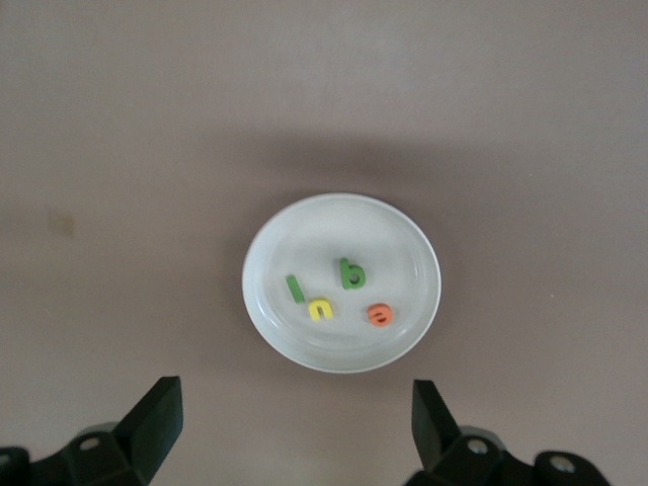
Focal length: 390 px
aligned with the beige plate at <334, 233> within 0.03 metres?
no
From where this photo was taken, how far away is the beige plate at <334, 233>?
about 0.394 metres
